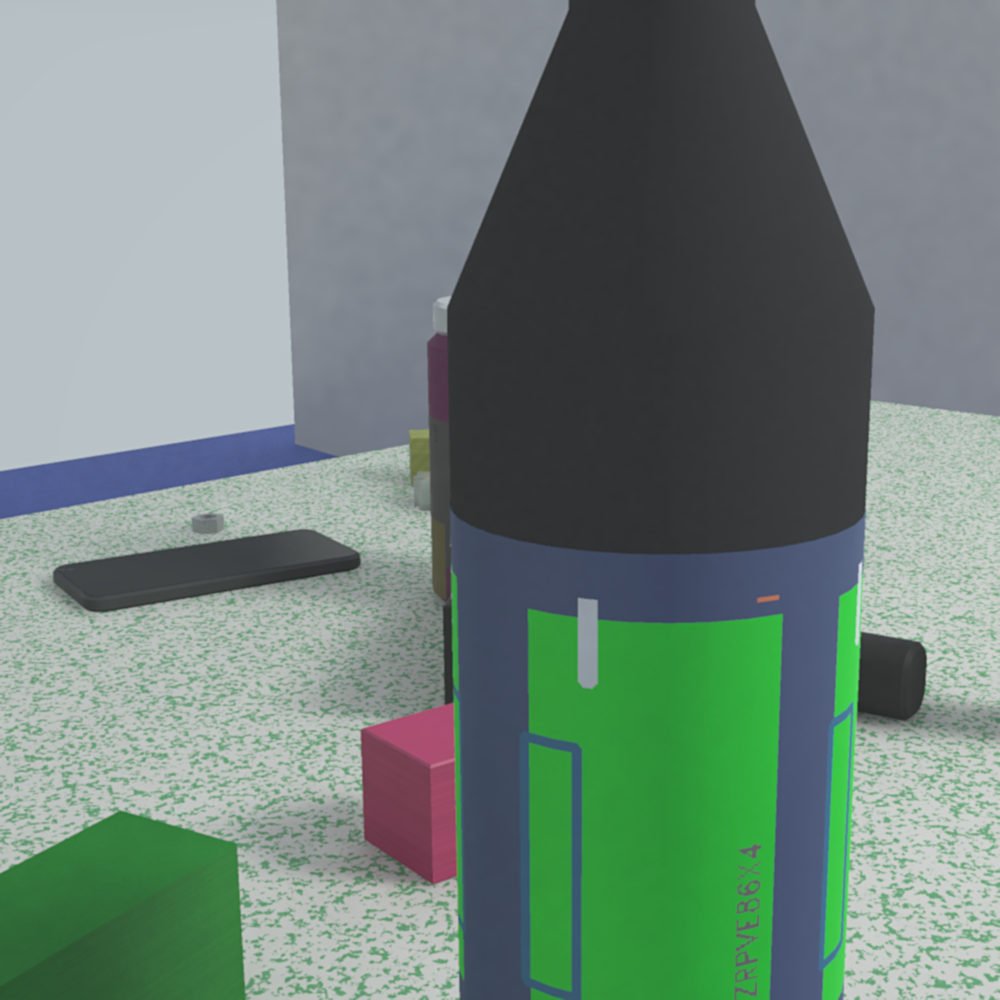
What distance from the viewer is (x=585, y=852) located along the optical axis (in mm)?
252

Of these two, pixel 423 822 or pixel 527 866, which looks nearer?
pixel 527 866

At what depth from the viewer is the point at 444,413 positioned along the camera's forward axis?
685mm

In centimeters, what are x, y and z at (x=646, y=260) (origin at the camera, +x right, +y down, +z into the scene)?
(2.3, -3.8, 23.1)

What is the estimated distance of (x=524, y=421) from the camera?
241 mm

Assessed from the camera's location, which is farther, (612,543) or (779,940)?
(779,940)

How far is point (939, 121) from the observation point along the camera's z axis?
324.0cm

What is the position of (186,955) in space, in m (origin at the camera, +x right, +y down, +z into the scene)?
(-0.076, 0.110, 0.358)

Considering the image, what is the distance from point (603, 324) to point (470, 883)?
11.1cm

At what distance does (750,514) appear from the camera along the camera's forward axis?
0.24 meters

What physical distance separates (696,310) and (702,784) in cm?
7.9

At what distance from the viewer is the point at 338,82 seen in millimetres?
5186

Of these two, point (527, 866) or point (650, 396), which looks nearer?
point (650, 396)

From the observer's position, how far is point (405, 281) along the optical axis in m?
5.03

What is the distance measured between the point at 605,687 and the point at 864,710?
0.35 meters

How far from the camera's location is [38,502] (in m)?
4.87

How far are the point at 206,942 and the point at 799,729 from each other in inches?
7.14

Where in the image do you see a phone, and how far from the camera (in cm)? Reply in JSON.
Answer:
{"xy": [203, 569], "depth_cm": 75.6}
